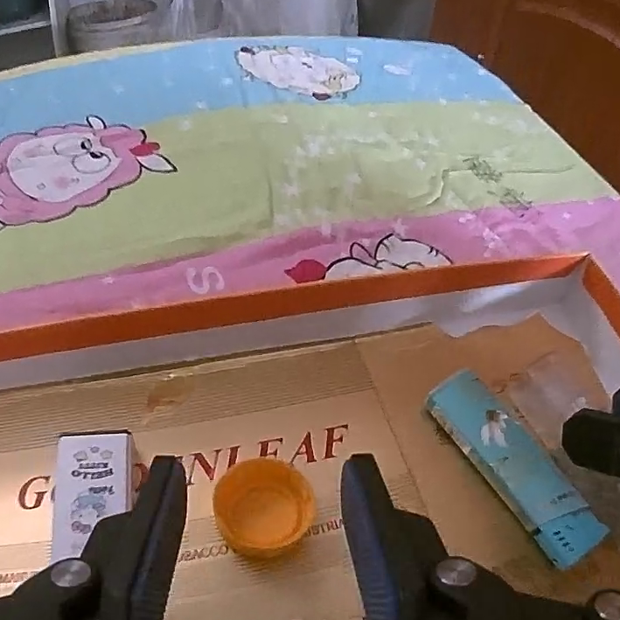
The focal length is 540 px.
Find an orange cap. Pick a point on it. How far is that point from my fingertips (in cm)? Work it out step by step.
Where the fingertips would meet: pixel (267, 472), depth ≈ 13.1 cm
Orange cap: pixel (265, 507), depth ≈ 15.7 cm
Ahead = object depth − fingertip depth = 15.7 − 13.1 = 2.6 cm
Right of the fingertips ≈ -0.1 cm
Down from the fingertips ≈ 1.8 cm
Straight-line distance = √(ahead² + right² + down²) = √(2.6² + (-0.1)² + 1.8²) = 3.2 cm
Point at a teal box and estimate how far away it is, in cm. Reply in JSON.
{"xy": [493, 440], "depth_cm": 17.0}
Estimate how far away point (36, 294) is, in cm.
21.9
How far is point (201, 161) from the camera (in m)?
0.286
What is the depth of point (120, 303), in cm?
21.7
